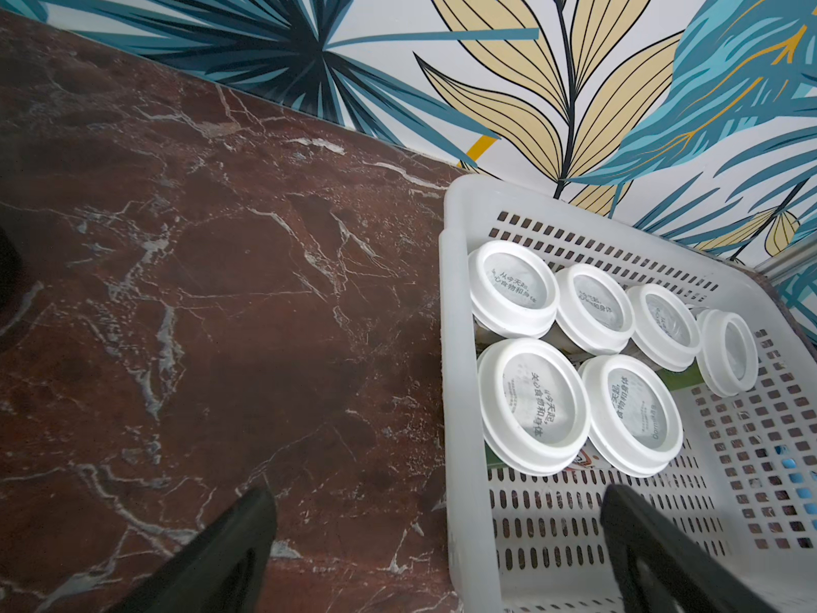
Do you disagree or agree: the gripper isn't to the left of the yogurt jar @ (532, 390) in the wrist camera image.

disagree

Measuring the yogurt jar's sideways offset from the gripper along the camera's right-to-left axis, is it positive or negative?

negative

